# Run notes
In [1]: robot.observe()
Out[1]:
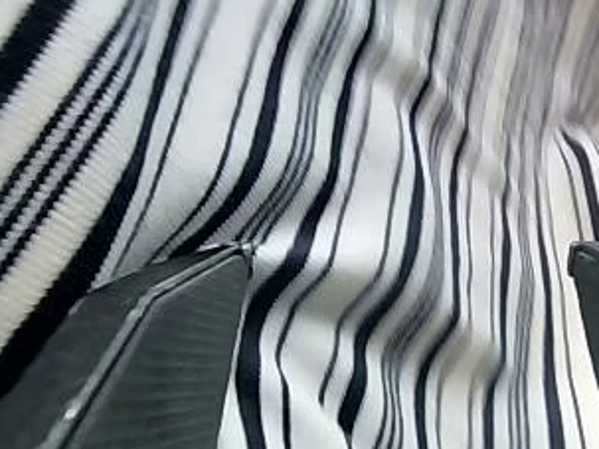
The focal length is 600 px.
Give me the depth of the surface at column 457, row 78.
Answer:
approximately 17.7cm
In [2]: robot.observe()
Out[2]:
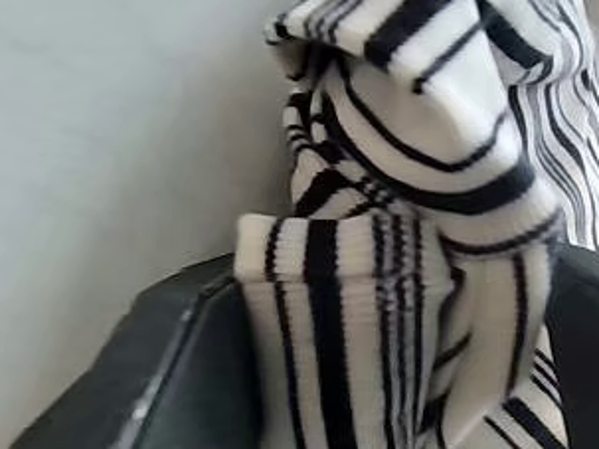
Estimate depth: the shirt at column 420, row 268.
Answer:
approximately 7.8cm
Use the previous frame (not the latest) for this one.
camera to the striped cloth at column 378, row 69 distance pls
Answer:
approximately 15.0cm
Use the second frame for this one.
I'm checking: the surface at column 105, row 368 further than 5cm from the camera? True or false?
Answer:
true
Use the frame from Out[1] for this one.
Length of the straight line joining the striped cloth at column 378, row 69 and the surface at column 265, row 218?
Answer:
approximately 5.6cm
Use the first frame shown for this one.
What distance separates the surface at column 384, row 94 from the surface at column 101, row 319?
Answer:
approximately 9.6cm
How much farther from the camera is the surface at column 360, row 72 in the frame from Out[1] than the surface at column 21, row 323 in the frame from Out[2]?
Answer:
6.2cm
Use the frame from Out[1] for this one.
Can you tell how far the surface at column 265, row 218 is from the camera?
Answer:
approximately 11.7cm
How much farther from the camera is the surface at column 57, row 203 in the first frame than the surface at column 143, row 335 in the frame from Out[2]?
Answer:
2.1cm
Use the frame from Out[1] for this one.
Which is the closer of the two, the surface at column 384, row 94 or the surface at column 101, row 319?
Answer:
the surface at column 101, row 319
